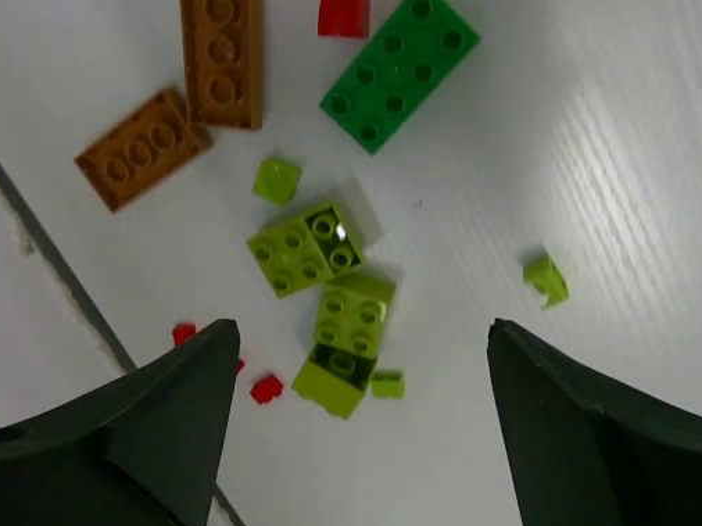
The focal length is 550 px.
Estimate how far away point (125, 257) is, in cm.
28.8
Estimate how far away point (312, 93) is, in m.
0.234
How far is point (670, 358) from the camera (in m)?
0.243
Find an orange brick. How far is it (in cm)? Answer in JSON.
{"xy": [221, 0], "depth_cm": 22.0}
